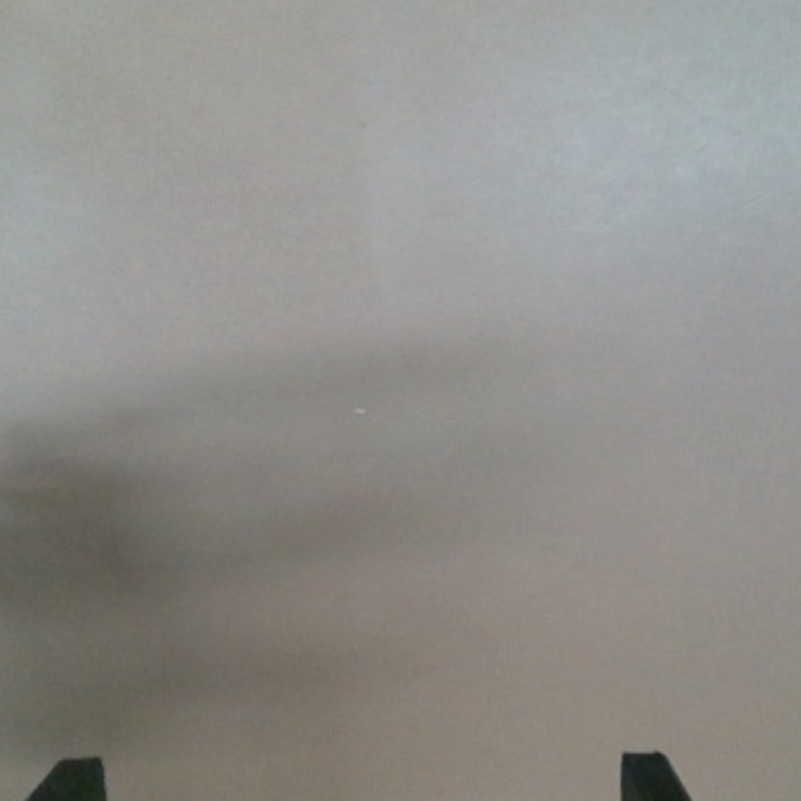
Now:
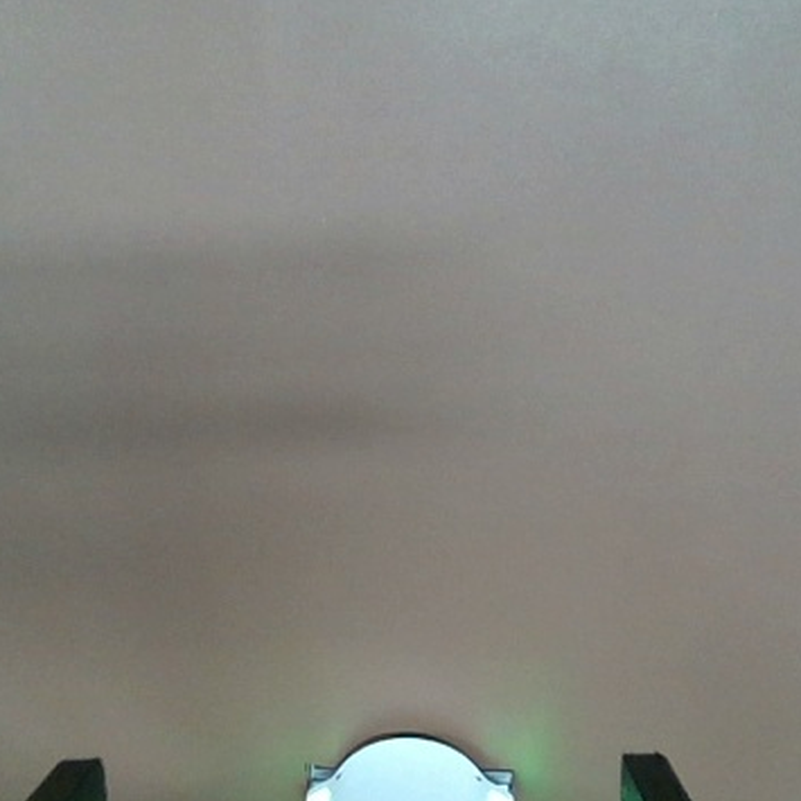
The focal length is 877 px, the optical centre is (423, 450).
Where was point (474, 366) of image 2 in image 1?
[611, 587]
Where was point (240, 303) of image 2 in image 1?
[362, 541]
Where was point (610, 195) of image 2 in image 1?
[740, 403]
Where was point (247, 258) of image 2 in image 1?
[367, 497]
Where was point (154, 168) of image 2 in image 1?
[271, 417]
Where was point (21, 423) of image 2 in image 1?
[146, 674]
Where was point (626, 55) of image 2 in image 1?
[742, 266]
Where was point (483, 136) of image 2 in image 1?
[602, 358]
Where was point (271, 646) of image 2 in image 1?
out of view
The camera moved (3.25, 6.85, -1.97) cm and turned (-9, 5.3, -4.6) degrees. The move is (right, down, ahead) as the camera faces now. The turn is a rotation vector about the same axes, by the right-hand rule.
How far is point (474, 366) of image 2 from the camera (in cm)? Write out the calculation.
In image 1: (611, 587)
Lens distortion: small
With the camera's turn undone = (611, 587) rotated by (9, -5.3, 4.6) degrees = (520, 458)
Shift in y = 458 - 366 = 92 px
Pixels from centre = 458 - 450 = 8 px
Depth = (focal length * move down - pixels from centre * move ahead) / shift = (877 * 6.85 - 8 * (-1.97)) / 92 = (6007.45 - (-15.76)) / 92 = 6023.21 / 92 = 65.5 cm
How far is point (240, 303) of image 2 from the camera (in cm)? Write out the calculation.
In image 1: (362, 541)
Lens distortion: small
With the camera's turn undone = (362, 541) rotated by (9, -5.3, 4.6) degrees = (278, 395)
Shift in y = 395 - 303 = 92 px
Pixels from centre = 395 - 450 = -55 px
Depth = (focal length * move down - pixels from centre * move ahead) / shift = (877 * 6.85 - (-55) * (-1.97)) / 92 = (6007.45 - 108.35) / 92 = 5899.1 / 92 = 64.1 cm
